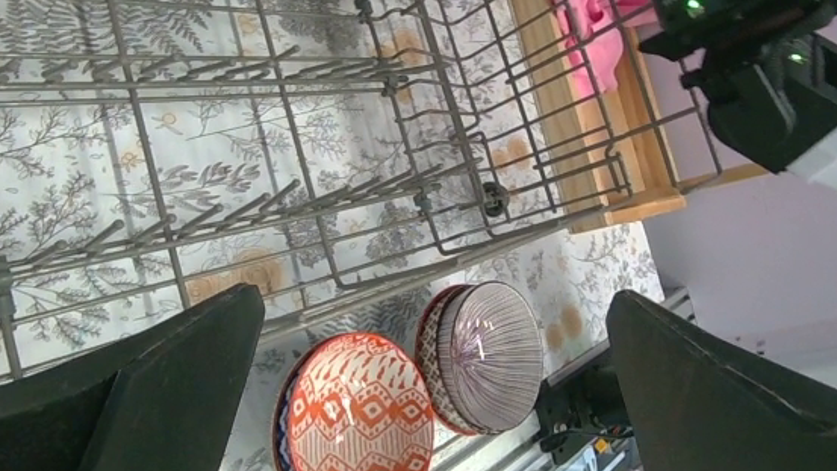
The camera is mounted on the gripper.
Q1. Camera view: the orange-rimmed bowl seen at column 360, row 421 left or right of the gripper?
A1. left

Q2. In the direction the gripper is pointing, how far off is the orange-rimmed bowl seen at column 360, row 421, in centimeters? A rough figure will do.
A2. 6 centimeters

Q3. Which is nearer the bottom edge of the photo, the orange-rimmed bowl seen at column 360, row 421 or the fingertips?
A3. the orange-rimmed bowl seen at column 360, row 421

